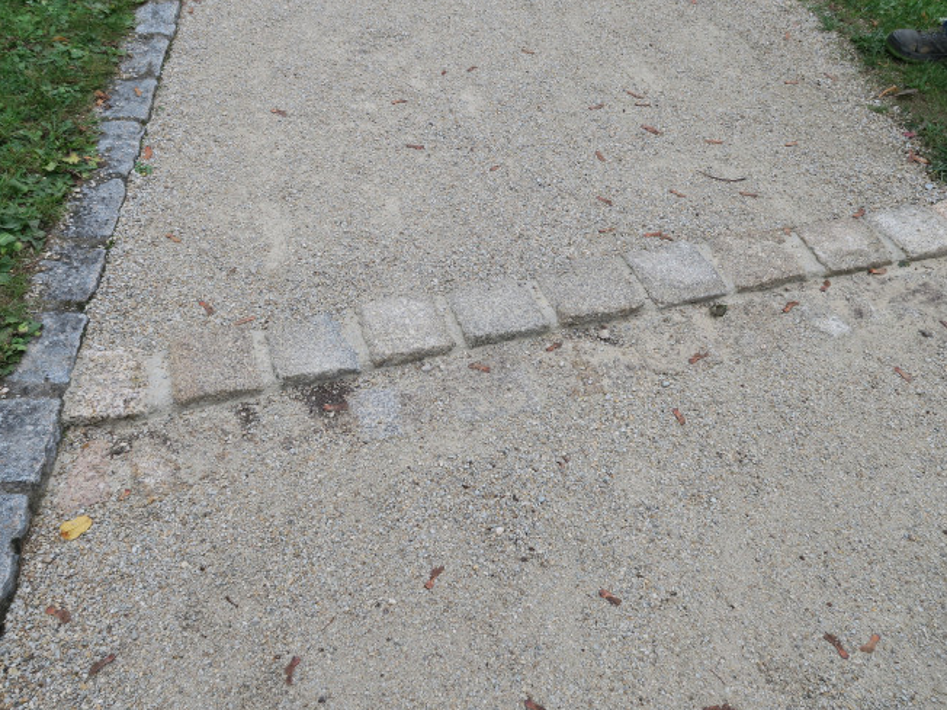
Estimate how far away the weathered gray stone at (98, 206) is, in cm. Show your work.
Endpoints: (112, 178), (92, 240)
Physical size ≈ 27.6 cm
Size in the image = √((112 - 92)² + (240 - 178)²) = 65 px
Focal length ≈ 770 px
Depth = focal length × physical size / size in the image = 770 × 27.6 / 65 = 327.0 cm
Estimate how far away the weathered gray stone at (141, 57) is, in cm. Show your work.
Endpoints: (120, 63), (162, 63)
Physical size ≈ 22.2 cm
Size in the image = 162 - 120 = 42 px
Depth = focal length × physical size / size in the image = 770 × 22.2 / 42 = 407.0 cm
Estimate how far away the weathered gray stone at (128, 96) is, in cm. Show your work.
Endpoints: (103, 105), (152, 105)
Physical size ≈ 23.9 cm
Size in the image = 152 - 103 = 49 px
Depth = focal length × physical size / size in the image = 770 × 23.9 / 49 = 375.6 cm
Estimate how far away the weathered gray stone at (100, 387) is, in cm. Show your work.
Endpoints: (64, 396), (146, 396)
Physical size ≈ 28.9 cm
Size in the image = 146 - 64 = 82 px
Depth = focal length × physical size / size in the image = 770 × 28.9 / 82 = 271.4 cm
